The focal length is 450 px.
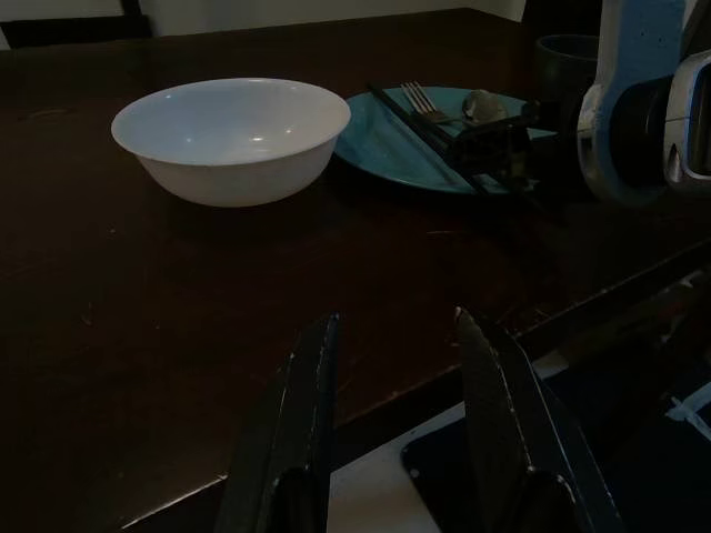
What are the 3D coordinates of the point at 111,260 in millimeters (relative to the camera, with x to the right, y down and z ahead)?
(-139, -5, 255)

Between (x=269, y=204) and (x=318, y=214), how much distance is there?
0.113ft

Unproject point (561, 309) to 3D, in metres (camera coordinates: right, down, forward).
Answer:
(0.102, 0.021, 0.229)

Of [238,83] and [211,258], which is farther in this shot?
[238,83]

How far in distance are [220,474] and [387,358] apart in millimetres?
82

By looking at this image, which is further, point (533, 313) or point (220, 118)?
point (220, 118)

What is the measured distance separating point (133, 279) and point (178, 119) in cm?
14.2

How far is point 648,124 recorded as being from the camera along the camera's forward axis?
7.38 inches

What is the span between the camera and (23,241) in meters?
0.268

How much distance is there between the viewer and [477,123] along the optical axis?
1.303 feet

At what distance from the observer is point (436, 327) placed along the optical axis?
21.9 cm

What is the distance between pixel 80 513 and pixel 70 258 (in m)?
0.156

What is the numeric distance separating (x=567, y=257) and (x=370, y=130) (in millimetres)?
195

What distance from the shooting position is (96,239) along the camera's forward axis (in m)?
0.270

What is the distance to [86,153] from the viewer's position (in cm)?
35.4

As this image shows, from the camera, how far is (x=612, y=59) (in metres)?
0.197

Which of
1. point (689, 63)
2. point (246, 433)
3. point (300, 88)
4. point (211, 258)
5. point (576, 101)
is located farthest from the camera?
point (300, 88)

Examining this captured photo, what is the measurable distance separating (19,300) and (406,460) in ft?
2.564

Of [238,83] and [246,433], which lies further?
[238,83]

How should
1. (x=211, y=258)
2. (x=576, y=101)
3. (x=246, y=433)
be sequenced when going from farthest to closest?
(x=211, y=258)
(x=576, y=101)
(x=246, y=433)

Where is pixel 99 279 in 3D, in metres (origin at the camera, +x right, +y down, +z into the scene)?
(-0.139, 0.006, 0.242)

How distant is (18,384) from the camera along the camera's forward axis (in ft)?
0.618

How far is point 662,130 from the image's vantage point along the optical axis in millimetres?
187
